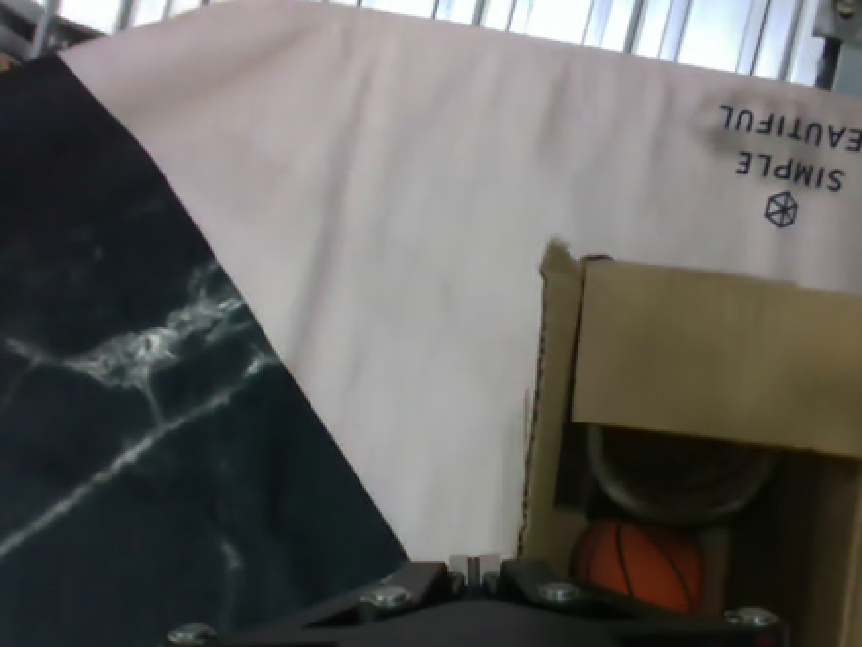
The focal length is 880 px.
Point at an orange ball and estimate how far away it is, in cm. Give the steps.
Pixel: (633, 559)
Edge pixels: (579, 542), (702, 579)
Apparent span = sqrt((702 - 579)^2 + (579 - 542)^2) = 128 px
Actual span ≈ 5.8 cm
Depth = focal length * actual span / apparent span = 880 * 5.8 / 128 = 39.9 cm
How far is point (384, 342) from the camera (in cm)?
45.1
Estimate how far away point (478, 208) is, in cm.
45.2
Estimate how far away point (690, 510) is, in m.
0.387
